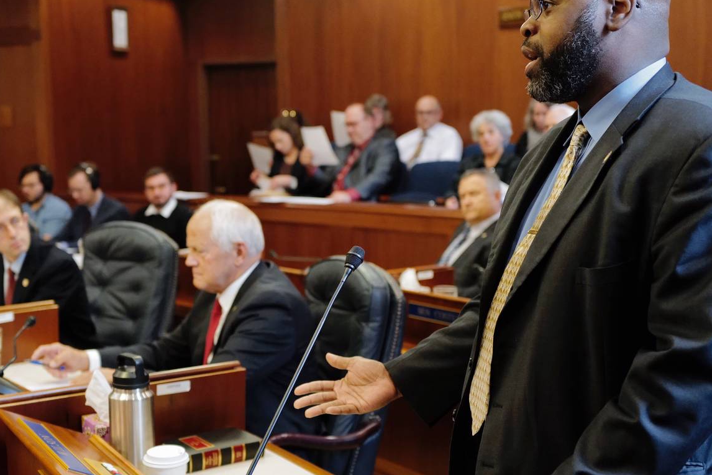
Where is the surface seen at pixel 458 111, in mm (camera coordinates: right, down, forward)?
(831, -1021, 7707)

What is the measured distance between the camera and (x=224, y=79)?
925cm

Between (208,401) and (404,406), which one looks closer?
(208,401)

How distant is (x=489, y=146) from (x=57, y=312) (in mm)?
3512

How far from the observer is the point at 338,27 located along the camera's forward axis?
8.21 metres

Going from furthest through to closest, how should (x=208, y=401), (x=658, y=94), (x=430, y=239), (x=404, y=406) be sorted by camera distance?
(x=430, y=239)
(x=404, y=406)
(x=208, y=401)
(x=658, y=94)

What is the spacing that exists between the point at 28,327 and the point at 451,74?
523 centimetres

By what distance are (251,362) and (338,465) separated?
14.6 inches

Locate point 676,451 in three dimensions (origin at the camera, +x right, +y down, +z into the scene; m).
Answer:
(0.38, 0.26, 1.12)

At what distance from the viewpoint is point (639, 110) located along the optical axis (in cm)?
128

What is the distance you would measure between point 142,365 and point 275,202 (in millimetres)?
4428

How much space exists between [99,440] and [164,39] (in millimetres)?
7645

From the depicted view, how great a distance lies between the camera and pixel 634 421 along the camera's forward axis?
1120 mm

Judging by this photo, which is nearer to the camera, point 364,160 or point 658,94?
point 658,94

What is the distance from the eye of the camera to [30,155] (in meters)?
7.57

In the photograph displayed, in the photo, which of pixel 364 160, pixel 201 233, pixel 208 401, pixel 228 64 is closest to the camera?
pixel 208 401

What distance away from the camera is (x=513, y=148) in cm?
608

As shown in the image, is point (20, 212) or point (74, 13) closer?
point (20, 212)

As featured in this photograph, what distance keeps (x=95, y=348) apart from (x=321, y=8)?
17.8 ft

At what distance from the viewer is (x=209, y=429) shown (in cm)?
204

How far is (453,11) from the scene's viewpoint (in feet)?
25.1

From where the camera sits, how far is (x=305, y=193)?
22.8ft

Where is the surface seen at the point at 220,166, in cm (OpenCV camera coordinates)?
(-138, -71, 938)
